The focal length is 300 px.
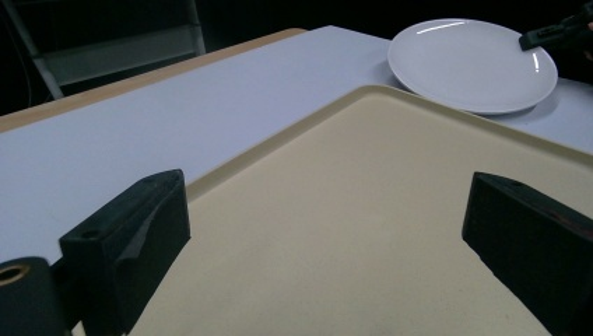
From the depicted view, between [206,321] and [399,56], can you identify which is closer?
[206,321]

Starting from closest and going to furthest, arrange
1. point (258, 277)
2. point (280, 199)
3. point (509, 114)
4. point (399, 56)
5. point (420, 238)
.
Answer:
point (258, 277)
point (420, 238)
point (280, 199)
point (509, 114)
point (399, 56)

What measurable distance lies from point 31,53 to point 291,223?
5.380 ft

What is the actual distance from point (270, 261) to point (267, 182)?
0.257 feet

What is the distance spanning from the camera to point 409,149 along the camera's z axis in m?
0.299

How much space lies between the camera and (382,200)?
24.6 centimetres

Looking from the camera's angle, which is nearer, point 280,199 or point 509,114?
point 280,199

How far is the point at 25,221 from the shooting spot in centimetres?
23.1

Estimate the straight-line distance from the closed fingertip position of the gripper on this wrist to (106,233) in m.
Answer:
0.072

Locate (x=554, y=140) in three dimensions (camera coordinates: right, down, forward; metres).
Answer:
(0.266, -0.029, 0.311)

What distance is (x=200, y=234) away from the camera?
220mm

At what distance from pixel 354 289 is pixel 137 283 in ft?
0.487

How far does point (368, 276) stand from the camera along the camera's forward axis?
0.194 metres

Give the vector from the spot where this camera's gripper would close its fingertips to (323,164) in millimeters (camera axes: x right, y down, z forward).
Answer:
(15, -11, 168)

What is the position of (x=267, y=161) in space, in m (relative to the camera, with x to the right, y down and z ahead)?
(-0.027, -0.006, 0.286)

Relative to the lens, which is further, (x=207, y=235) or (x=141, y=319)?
(x=207, y=235)

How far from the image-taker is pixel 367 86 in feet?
1.230

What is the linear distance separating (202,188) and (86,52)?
1.618 meters

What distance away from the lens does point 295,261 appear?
0.203 meters

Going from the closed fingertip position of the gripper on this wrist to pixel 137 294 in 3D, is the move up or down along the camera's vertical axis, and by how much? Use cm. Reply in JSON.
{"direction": "down", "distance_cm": 2.1}

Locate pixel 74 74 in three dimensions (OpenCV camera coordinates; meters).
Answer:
(-1.063, -0.447, 1.442)

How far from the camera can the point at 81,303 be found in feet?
0.197

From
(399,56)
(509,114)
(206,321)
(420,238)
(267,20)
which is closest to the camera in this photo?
(206,321)

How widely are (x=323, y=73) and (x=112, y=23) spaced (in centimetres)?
151.9

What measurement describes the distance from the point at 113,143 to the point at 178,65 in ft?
0.891

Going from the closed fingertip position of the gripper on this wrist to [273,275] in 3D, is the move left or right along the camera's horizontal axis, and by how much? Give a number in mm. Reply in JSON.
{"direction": "left", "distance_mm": 25}

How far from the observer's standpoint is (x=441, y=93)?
387 millimetres
